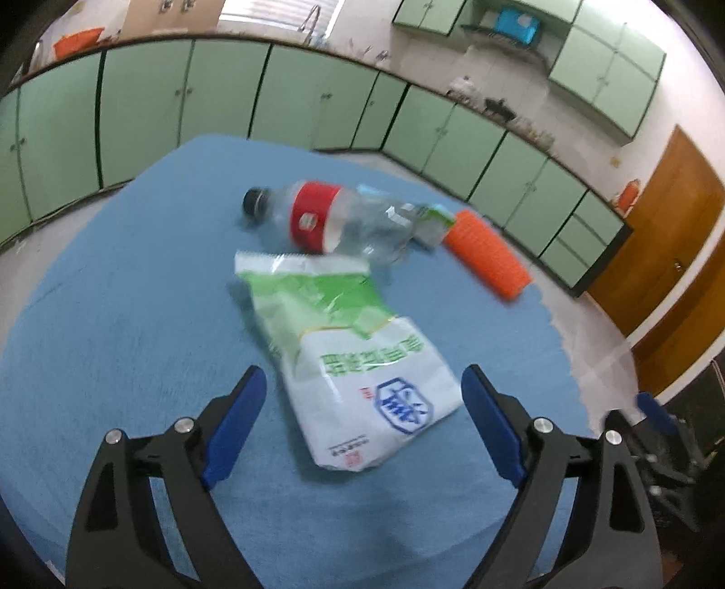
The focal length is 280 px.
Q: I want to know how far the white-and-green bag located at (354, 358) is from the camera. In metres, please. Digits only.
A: 0.147
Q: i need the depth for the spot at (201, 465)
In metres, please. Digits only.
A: 0.056
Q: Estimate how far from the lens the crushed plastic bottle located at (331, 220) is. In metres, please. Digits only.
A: 0.195
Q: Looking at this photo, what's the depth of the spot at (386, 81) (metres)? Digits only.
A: 1.674
